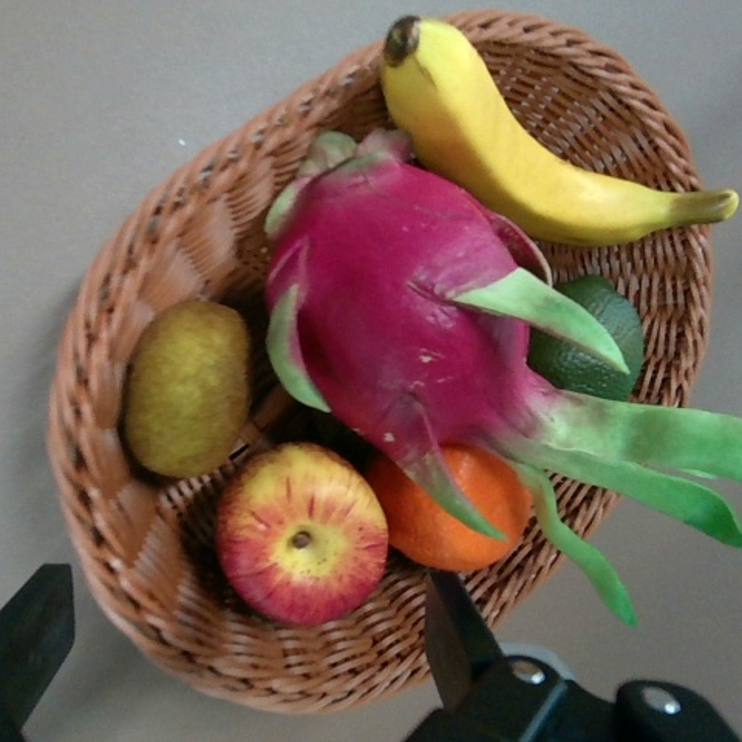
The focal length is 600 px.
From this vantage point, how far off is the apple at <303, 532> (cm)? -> roughly 23 centimetres
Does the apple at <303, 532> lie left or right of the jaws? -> right
